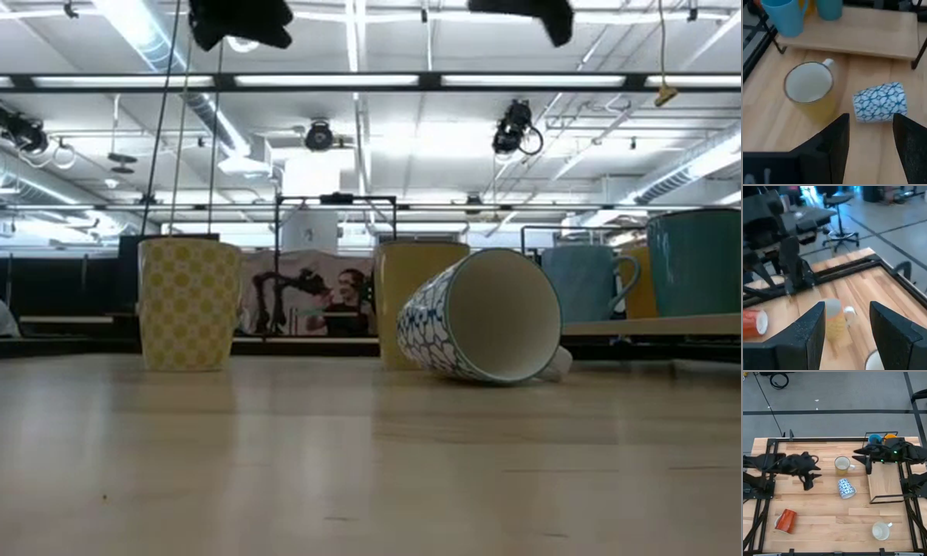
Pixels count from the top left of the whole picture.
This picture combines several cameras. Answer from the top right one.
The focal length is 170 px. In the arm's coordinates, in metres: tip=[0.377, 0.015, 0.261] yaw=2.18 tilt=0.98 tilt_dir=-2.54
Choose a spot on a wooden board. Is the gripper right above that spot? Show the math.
Wooden board: at (863, 33)
Going straight down, the gripper lands at: (863, 182)
Gap right in the image ≈ 0.002 m
Gap up in the image ≈ 0.380 m
Image right, in the arm's axes = (cos(yaw), sin(yaw)) = (cos(2.18), sin(2.18)) = (-0.572, 0.820)
Image up, in the arm's axes = (-sin(yaw), cos(yaw)) = (-0.820, -0.572)
Move = gap right * image right + gap up * image up = 0.002 * (-0.572, 0.820) + 0.380 * (-0.820, -0.572) = (-0.313, -0.216) m
Target = tip + move = (0.377, 0.015) + (-0.313, -0.216) = (0.064, -0.201) m
Distance to move = sqrt((-0.313)^2 + (-0.216)^2) = 0.380 m
Lined up (within 0.02 m)? 0.380 >= 0.02, so no
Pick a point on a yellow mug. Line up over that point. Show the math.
Yellow mug: at (809, 88)
Going straight down, the gripper lands at: (863, 182)
Gap right in the image ≈ -0.105 m
Gap up in the image ≈ 0.145 m
Image right, in the arm's axes = (cos(yaw), sin(yaw)) = (cos(2.18), sin(2.18)) = (-0.572, 0.820)
Image up, in the arm's axes = (-sin(yaw), cos(yaw)) = (-0.820, -0.572)
Move = gap right * image right + gap up * image up = -0.105 * (-0.572, 0.820) + 0.145 * (-0.820, -0.572) = (-0.059, -0.169) m
Target = tip + move = (0.377, 0.015) + (-0.059, -0.169) = (0.318, -0.154) m
Distance to move = sqrt((-0.059)^2 + (-0.169)^2) = 0.179 m
Already lined up (within 0.02 m)? 0.179 >= 0.02, so no
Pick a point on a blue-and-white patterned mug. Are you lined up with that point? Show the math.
Blue-and-white patterned mug: at (879, 102)
Going straight down, the gripper lands at: (863, 182)
Gap right in the image ≈ 0.031 m
Gap up in the image ≈ 0.132 m
Image right, in the arm's axes = (cos(yaw), sin(yaw)) = (cos(2.18), sin(2.18)) = (-0.572, 0.820)
Image up, in the arm's axes = (-sin(yaw), cos(yaw)) = (-0.820, -0.572)
Move = gap right * image right + gap up * image up = 0.031 * (-0.572, 0.820) + 0.132 * (-0.820, -0.572) = (-0.126, -0.050) m
Target = tip + move = (0.377, 0.015) + (-0.126, -0.050) = (0.251, -0.035) m
Distance to move = sqrt((-0.126)^2 + (-0.050)^2) = 0.136 m
Lined up (within 0.02 m)? 0.136 >= 0.02, so no
